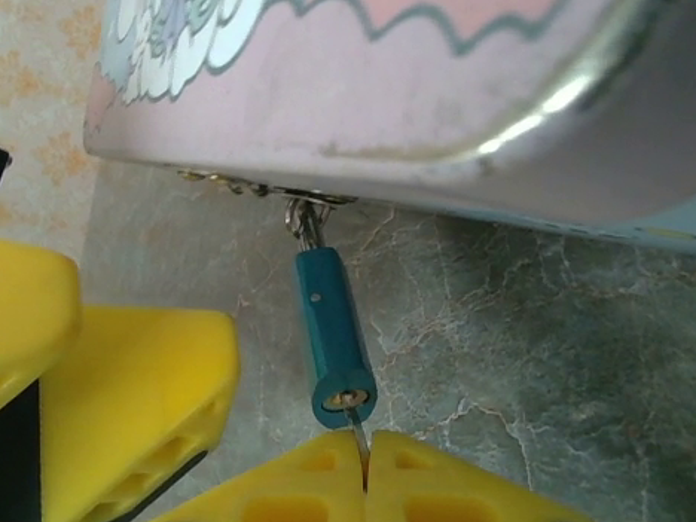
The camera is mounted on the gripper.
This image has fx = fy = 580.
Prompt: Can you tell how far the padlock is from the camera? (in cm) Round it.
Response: 9cm.

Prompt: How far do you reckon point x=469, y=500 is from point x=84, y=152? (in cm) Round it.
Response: 68cm.

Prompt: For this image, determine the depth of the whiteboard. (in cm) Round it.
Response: I can't tell, because I don't see any whiteboard.

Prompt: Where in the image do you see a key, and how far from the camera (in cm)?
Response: x=359, y=437, 9cm

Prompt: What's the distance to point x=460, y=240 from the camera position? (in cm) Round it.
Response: 14cm.

